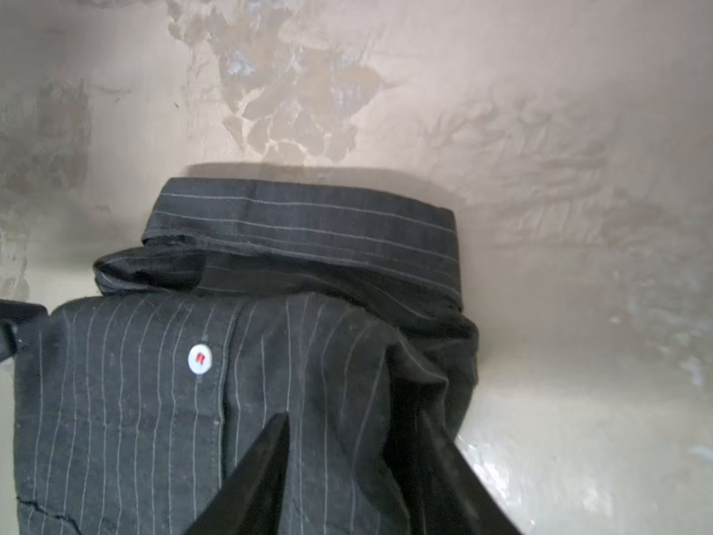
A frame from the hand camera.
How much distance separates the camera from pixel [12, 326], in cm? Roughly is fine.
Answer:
about 15 centimeters
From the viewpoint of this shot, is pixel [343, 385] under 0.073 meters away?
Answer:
no
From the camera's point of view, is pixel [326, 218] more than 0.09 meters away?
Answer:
yes
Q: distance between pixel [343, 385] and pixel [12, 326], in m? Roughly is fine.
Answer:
about 0.18 meters
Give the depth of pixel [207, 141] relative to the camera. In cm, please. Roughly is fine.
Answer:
about 19 centimeters
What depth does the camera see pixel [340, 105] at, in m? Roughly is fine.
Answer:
about 0.16 meters
